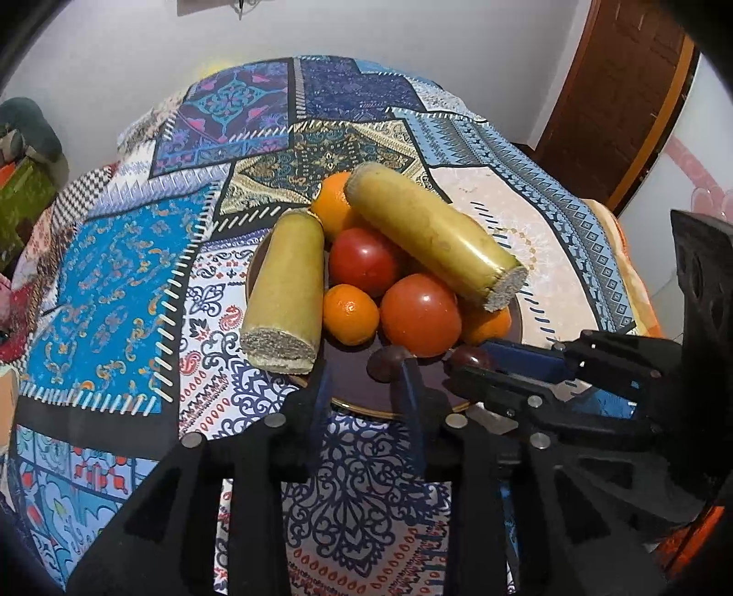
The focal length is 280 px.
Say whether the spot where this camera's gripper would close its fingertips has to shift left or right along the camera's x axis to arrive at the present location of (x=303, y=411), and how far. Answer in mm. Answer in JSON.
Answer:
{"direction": "left", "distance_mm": 21}

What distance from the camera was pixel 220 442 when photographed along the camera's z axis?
67mm

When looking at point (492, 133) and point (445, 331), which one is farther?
point (492, 133)

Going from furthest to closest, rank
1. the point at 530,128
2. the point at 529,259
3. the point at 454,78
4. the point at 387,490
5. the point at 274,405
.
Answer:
the point at 530,128 → the point at 454,78 → the point at 529,259 → the point at 274,405 → the point at 387,490

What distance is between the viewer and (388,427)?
13.9 cm

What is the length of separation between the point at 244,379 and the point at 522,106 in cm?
223.5

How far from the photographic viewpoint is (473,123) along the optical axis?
38.7cm

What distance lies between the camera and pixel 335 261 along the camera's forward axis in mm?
168

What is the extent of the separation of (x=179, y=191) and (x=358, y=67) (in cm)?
42.1

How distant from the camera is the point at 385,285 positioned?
0.166m

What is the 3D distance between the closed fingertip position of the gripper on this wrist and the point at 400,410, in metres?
0.027

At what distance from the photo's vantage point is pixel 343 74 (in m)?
0.402

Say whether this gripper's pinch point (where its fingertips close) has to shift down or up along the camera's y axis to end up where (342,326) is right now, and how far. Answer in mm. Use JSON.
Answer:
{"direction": "up", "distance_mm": 19}

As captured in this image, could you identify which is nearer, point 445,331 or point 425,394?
point 425,394

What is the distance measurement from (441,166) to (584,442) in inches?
13.03

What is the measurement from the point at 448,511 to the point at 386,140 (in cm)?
39.1

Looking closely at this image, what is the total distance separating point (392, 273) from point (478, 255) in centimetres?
5.6

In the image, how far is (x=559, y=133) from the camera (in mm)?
1441

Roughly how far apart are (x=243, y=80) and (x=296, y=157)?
22.9 centimetres

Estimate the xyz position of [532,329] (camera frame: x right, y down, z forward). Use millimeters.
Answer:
(131, 27, 197)

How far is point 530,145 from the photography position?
1.749m

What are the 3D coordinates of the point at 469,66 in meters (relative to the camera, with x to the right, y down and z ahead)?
(0.577, -1.295, 1.119)

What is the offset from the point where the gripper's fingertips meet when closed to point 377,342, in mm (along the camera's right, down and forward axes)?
(6, -6, 40)

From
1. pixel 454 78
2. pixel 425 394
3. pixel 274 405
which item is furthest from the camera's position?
pixel 454 78

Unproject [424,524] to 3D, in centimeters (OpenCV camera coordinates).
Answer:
(2.9, 11.6, 10.6)

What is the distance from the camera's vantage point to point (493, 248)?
0.126 m

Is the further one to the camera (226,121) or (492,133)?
(492,133)
